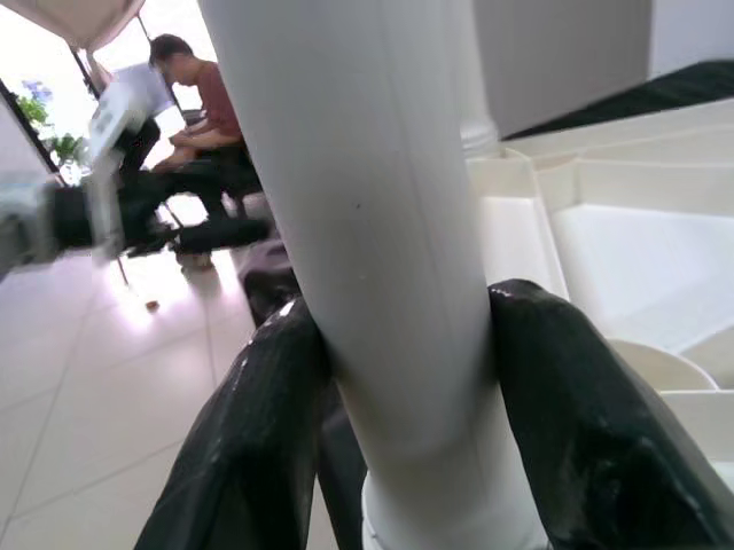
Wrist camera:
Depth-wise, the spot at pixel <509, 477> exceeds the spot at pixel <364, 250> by 1.0 in.
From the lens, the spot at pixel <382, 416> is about 3.4 in away.
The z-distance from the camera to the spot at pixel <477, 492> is 3.7 in.
